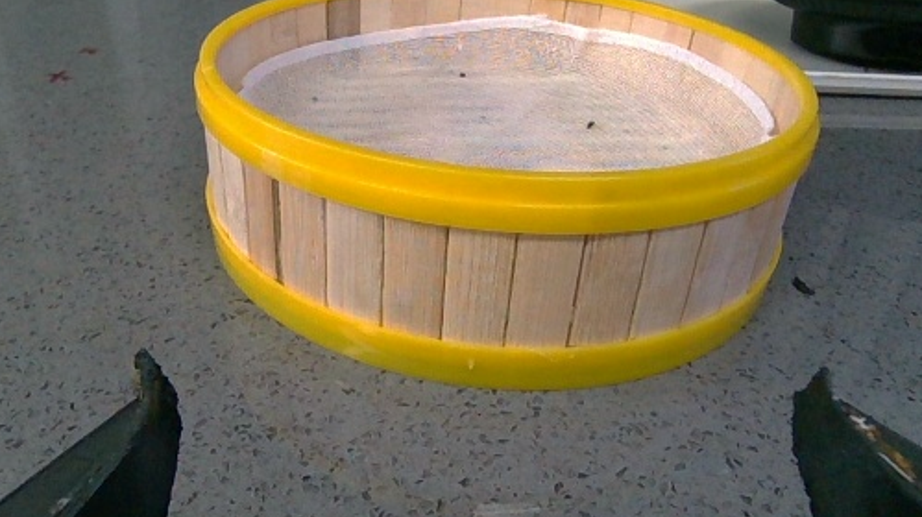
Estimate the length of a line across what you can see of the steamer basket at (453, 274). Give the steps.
Real span: about 17.7 cm
Opposite edges: (209, 165), (787, 203)
Span in pixels = sqrt((787 - 209)^2 + (203 - 165)^2) = 579 px
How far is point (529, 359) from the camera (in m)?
0.205
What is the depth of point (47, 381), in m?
0.204
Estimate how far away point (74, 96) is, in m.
0.385
